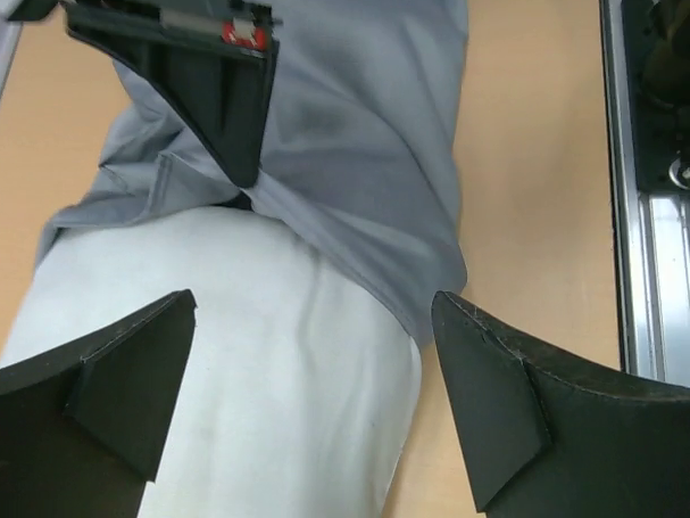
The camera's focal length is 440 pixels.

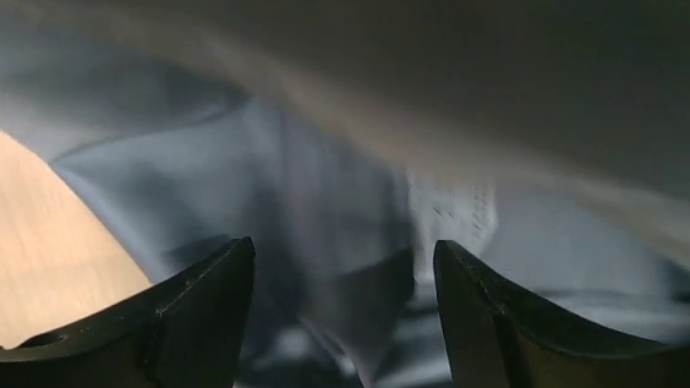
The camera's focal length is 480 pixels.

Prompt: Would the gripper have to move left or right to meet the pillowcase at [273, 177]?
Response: Left.

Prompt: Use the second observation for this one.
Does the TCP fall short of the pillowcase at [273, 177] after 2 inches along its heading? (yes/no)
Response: No.

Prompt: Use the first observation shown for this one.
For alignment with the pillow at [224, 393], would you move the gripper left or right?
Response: Left.

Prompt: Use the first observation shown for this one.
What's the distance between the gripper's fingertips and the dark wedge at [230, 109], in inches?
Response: Around 5.1 inches.

